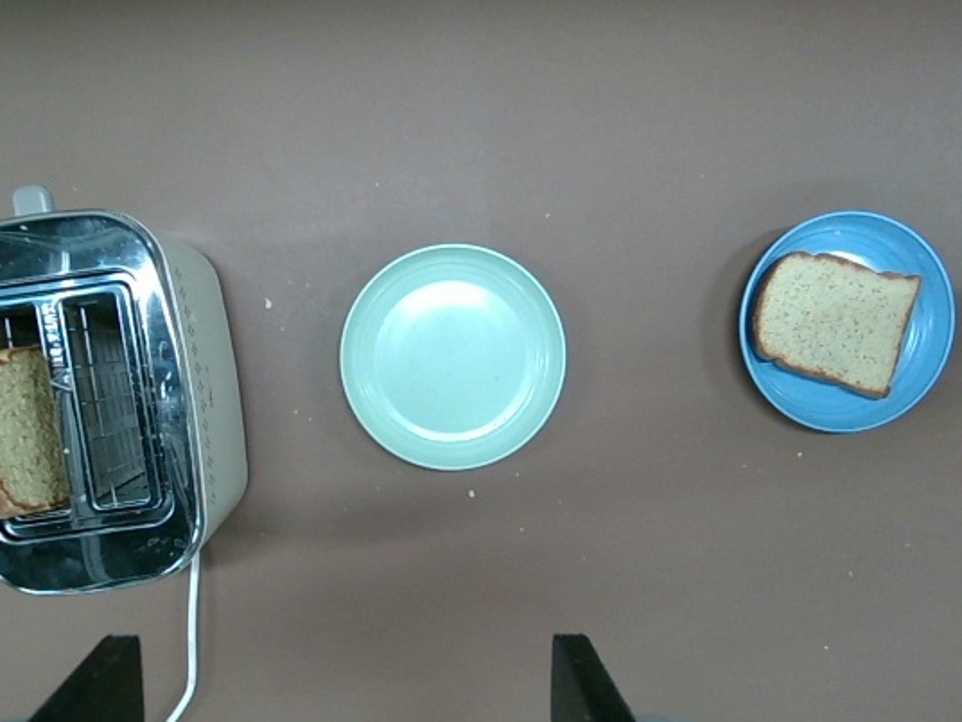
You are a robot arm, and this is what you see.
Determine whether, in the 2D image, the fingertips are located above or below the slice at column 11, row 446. The fingertips appear below the slice at column 11, row 446 in the 2D image.
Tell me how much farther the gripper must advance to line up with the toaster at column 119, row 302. 28 centimeters in the pointing direction.
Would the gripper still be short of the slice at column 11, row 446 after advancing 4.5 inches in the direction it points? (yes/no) Yes
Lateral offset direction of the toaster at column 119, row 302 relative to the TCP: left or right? Left, that's it.
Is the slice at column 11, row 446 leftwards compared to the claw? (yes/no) Yes
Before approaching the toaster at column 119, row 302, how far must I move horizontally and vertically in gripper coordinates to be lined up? You'd move 16 centimeters left and 9 centimeters up.
